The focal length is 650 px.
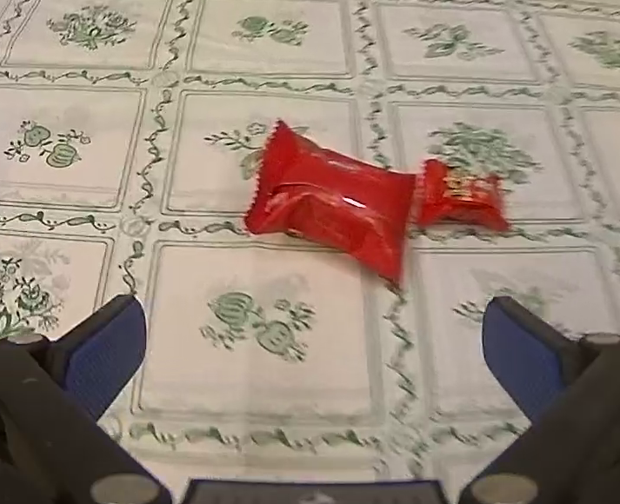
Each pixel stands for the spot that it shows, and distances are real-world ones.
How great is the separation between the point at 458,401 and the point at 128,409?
4.47 inches

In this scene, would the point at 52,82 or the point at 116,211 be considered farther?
the point at 52,82

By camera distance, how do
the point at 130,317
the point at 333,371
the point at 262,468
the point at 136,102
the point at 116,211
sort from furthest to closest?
the point at 136,102 > the point at 116,211 > the point at 333,371 > the point at 262,468 > the point at 130,317

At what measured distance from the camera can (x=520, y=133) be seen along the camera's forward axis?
0.996 feet

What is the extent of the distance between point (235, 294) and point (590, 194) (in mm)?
168

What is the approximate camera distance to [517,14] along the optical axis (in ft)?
1.195

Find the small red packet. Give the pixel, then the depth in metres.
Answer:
(463, 195), 0.259 metres

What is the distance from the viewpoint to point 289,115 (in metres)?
0.302

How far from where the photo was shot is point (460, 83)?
321mm

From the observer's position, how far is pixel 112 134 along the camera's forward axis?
0.941 feet

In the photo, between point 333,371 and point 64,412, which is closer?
point 64,412

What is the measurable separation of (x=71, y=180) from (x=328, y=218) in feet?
0.379

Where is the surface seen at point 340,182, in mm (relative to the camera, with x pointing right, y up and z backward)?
(11, 26, -242)

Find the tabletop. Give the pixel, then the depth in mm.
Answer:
(71, 16), 335 mm

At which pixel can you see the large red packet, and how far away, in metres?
[328,203], 0.239 metres

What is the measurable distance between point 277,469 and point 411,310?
7.9 centimetres

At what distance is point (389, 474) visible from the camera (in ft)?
0.674

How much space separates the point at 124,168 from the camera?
0.904ft

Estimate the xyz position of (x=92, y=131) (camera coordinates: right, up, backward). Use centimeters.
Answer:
(-10.1, 5.4, -28.7)

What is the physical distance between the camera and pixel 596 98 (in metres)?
0.322
